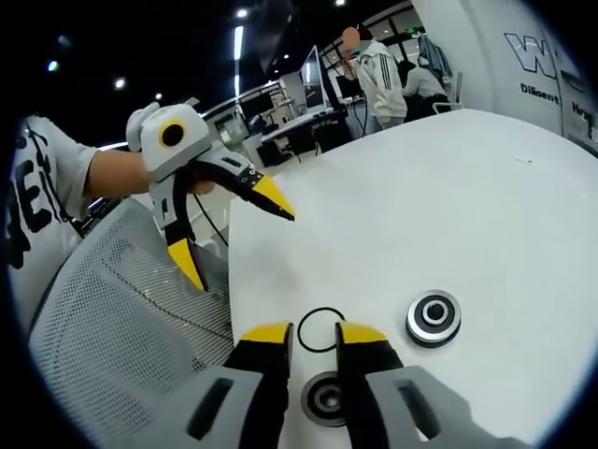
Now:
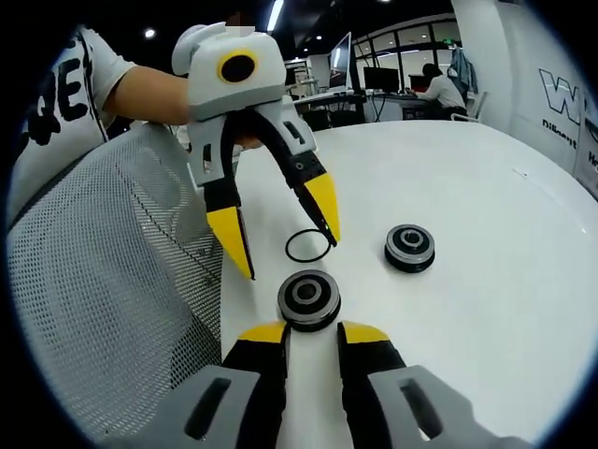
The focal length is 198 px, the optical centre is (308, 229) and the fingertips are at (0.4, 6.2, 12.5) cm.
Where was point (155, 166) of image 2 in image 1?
[139, 242]
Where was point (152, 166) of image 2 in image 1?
[137, 242]
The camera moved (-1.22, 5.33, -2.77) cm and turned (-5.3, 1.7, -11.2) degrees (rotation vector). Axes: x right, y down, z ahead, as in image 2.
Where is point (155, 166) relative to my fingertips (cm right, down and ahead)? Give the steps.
In image 1: (139, 242)
Lens distortion: too large to triangulate
Depth ~ 18.6 cm
Right of the camera ~ -19.3 cm
Down from the camera ~ -7.9 cm
From the fingertips = (right, down, depth) - fingertips = (-19.3, -7.9, 18.6) - (0.4, 6.2, 12.5) = (-19.7, -14.1, 6.1) cm
Between the fingers? no
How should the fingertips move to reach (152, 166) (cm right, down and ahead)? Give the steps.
In image 1: (137, 242)
Lens distortion: too large to triangulate
Depth ~ 18.2 cm
Right of the camera ~ -19.5 cm
Down from the camera ~ -7.9 cm
From the fingertips = (right, down, depth) - fingertips = (-19.5, -7.9, 18.2) - (0.4, 6.2, 12.5) = (-19.9, -14.1, 5.7) cm
Between the fingers? no
